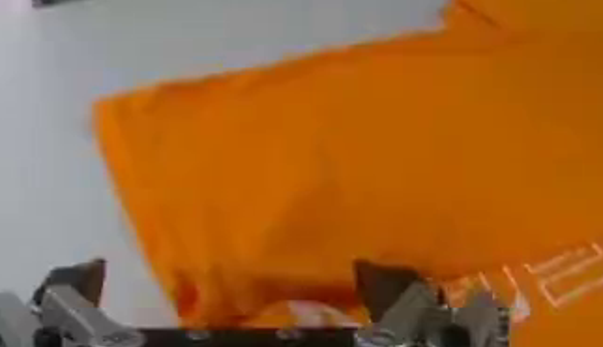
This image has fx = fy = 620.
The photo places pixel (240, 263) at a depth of 315 mm.
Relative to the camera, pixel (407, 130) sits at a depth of 422 mm.
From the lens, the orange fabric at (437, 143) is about 411 mm away.
